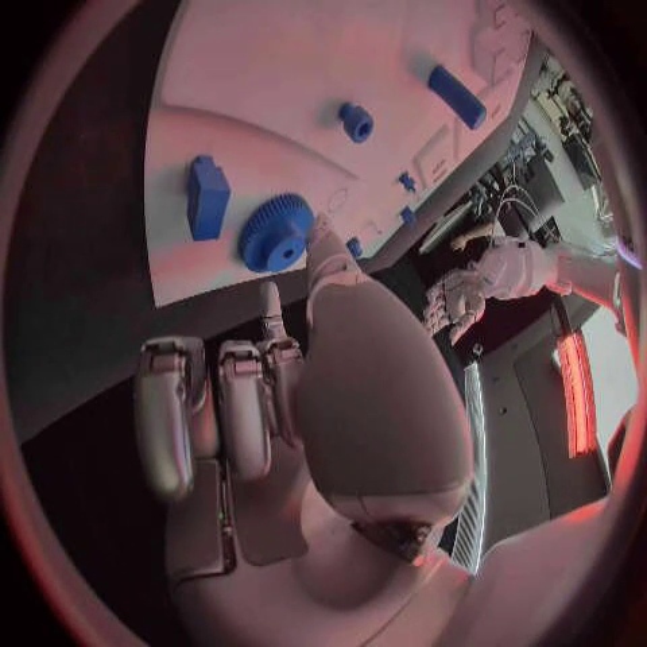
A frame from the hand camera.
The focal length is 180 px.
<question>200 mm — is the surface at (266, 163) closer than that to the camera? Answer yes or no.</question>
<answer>yes</answer>
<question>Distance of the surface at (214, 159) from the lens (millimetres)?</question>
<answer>approx. 67 mm</answer>
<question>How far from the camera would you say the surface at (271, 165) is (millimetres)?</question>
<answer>approx. 89 mm</answer>
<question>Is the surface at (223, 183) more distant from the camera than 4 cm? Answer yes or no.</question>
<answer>yes</answer>
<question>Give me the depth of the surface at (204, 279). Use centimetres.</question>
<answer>approx. 12.7 cm</answer>
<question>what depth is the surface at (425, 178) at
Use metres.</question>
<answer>approx. 0.197 m</answer>
